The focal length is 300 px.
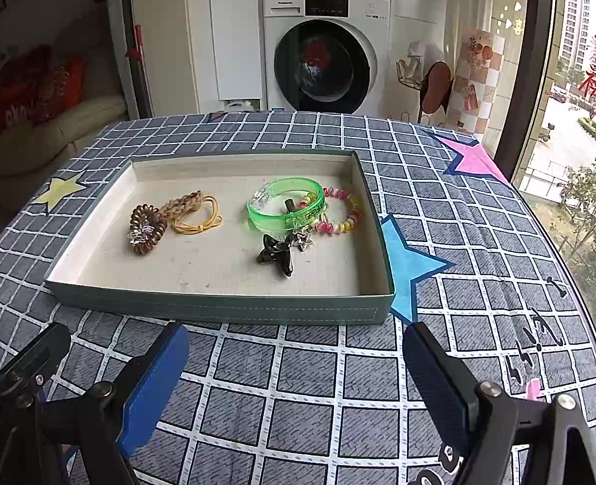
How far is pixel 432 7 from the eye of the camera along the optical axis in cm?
104.0

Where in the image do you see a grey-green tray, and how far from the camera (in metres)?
(224, 303), 0.196 metres

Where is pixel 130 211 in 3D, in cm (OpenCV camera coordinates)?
(-19.5, -3.7, 31.6)

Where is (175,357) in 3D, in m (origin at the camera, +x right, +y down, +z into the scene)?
(-0.043, 0.041, 0.096)

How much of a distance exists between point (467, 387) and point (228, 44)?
5.271 feet

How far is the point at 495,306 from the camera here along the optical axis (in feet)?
0.717

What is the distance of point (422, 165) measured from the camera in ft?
1.288

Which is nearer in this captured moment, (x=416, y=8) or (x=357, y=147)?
(x=357, y=147)

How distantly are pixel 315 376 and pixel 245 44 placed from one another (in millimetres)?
1517

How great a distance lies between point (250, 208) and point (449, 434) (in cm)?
25.3

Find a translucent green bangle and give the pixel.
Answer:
(285, 204)

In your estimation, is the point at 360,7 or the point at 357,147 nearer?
the point at 357,147

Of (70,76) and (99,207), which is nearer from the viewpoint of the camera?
(99,207)

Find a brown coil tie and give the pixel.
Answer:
(144, 229)

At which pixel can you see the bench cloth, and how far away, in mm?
[303, 402], 173 mm

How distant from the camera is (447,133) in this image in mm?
488

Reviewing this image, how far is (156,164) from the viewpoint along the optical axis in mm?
350

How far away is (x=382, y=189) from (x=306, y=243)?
0.435 feet

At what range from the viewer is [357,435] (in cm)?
15.6

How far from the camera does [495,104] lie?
37.83 inches

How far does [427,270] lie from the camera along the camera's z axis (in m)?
0.252
